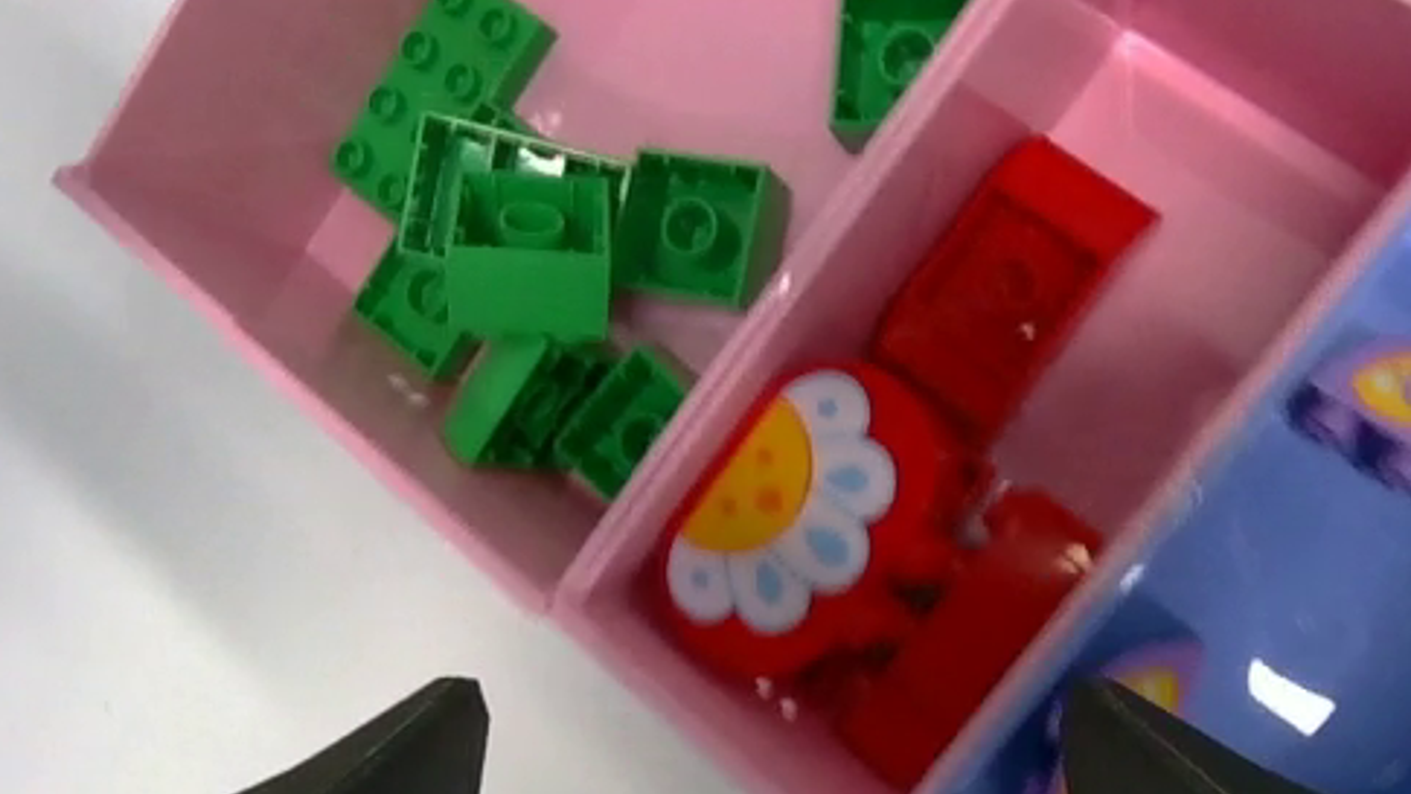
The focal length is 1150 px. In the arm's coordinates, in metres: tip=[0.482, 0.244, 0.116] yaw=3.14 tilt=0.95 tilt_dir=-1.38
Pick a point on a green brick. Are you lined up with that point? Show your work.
Green brick: pixel (891, 24)
Where the gripper would land if lowered straight down: (890, 672)
Error right in the image ≈ 0.002 m
Error up in the image ≈ 0.138 m
Image right, in the arm's axes = (cos(yaw), sin(yaw)) = (cos(3.14), sin(3.14)) = (-1.000, 0.002)
Image up, in the arm's axes = (-sin(yaw), cos(yaw)) = (-0.002, -1.000)
Move = error right × image right + error up × image up = 0.002 × (-1.000, 0.002) + 0.138 × (-0.002, -1.000) = (-0.002, -0.138) m
Target = tip + move = (0.482, 0.244) + (-0.002, -0.138) = (0.480, 0.106) m
Distance to move = √((-0.002)² + (-0.138)²) = 0.138 m
Lined up (within 0.02 m)? 0.138 ≥ 0.02, so no
